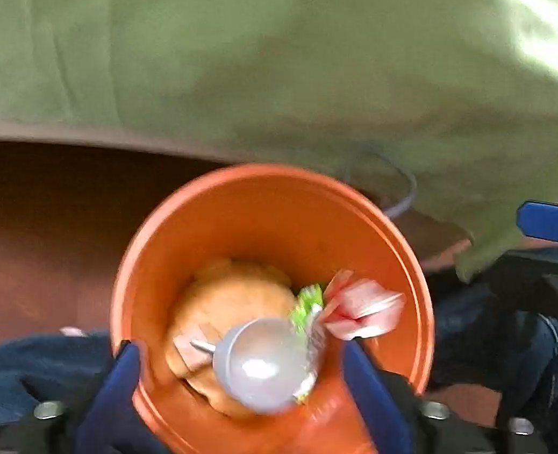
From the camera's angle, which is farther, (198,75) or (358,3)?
(198,75)

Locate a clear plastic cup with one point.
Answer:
(260, 367)

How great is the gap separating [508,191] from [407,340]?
16.4 cm

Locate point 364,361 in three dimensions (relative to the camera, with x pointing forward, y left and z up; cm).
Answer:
(10.1, -2.9, -4.4)

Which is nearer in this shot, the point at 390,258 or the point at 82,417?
the point at 82,417

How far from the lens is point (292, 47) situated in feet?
0.590

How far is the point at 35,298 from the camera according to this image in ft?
1.375

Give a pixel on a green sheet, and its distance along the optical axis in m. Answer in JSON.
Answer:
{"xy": [241, 30], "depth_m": 0.171}

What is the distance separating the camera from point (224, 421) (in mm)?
309

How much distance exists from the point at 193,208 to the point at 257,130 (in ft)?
0.252

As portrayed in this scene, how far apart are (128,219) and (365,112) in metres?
0.425

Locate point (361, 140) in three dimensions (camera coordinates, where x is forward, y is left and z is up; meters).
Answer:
(0.243, -0.064, 0.067)

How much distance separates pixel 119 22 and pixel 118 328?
0.671 feet

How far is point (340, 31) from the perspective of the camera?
166 millimetres

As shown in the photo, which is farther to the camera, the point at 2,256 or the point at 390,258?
the point at 2,256

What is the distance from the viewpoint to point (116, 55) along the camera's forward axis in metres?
0.183

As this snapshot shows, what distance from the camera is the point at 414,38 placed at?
159mm

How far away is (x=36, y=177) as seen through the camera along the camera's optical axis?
1.603 feet

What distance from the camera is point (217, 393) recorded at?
13.10 inches

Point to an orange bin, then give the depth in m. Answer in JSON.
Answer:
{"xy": [252, 213], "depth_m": 0.299}

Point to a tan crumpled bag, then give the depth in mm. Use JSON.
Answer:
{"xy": [236, 294], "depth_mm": 373}
